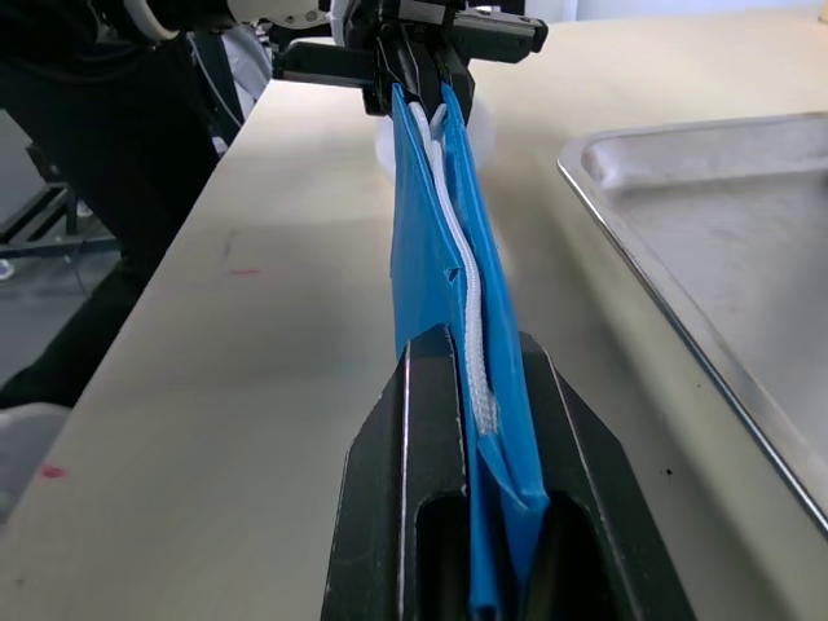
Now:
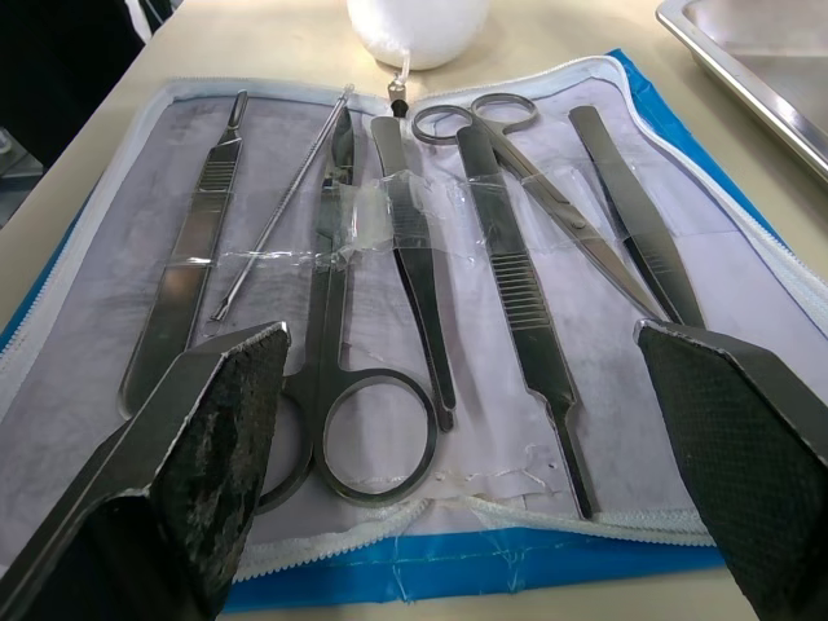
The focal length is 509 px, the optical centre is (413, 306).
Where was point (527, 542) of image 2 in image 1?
out of view
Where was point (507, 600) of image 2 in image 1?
out of view
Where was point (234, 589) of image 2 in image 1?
out of view
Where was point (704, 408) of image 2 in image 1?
on the gripper
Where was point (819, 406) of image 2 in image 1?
on the gripper
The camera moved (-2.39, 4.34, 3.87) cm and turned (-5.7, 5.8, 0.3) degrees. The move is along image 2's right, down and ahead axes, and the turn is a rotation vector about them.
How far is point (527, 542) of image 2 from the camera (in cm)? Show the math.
In image 1: out of view, so can't triangulate
Estimated depth ≈ 8.0 cm
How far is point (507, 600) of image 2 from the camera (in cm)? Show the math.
In image 1: out of view, so can't triangulate
Estimated depth ≈ 7.5 cm
